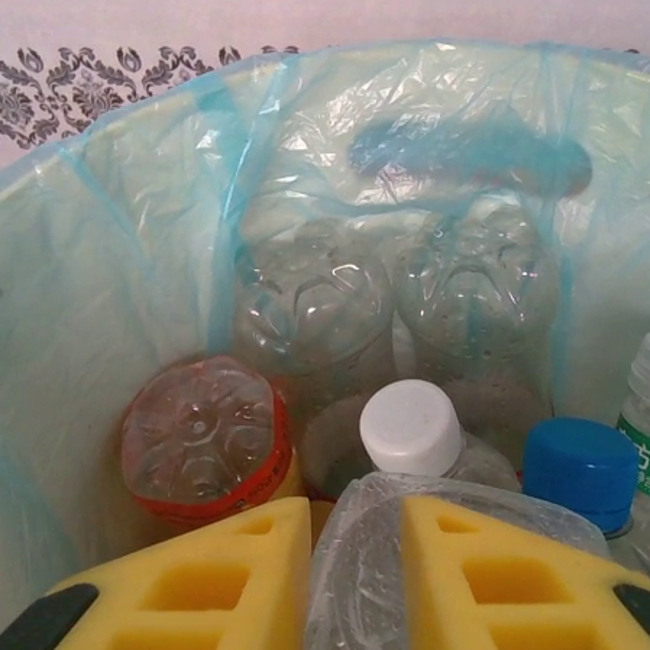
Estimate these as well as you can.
The gripper needs to line up with the bin at [74, 274]; what side-to-side move does that take (m)? Roughly is fine. Digits only. Use signs: + is right.
-0.08
Please estimate how far the bin at [74, 274] lies ahead of the gripper tips along its pointing axis. In m, please. Roughly is fine. Digits only.
0.09
In the picture from the camera on the wrist, what's the up/down difference between the bin at [74, 274] and the gripper's direction line (m)? Roughly is fine. Digits only. Count down as positive.
-0.01
